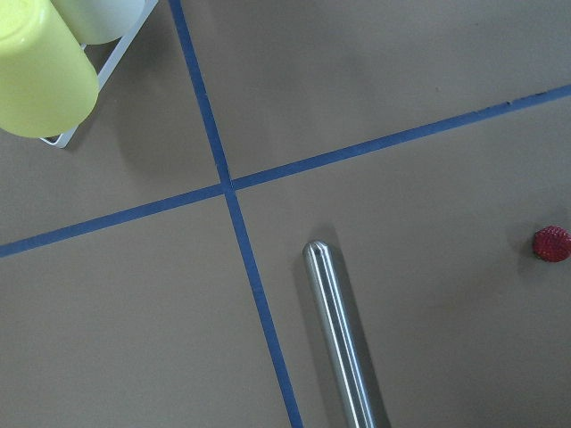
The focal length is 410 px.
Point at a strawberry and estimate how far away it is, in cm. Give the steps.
Pixel: (551, 241)
Edge pixels: (551, 226), (551, 261)
Apparent size = 261 - 226 = 35 px
Actual size ≈ 3.1 cm
Distance from the camera = focal length · actual size / apparent size = 410 · 3.1 / 35 = 36.3 cm
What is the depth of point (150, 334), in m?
0.359
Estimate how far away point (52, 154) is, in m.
0.361
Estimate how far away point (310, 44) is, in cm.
37.0
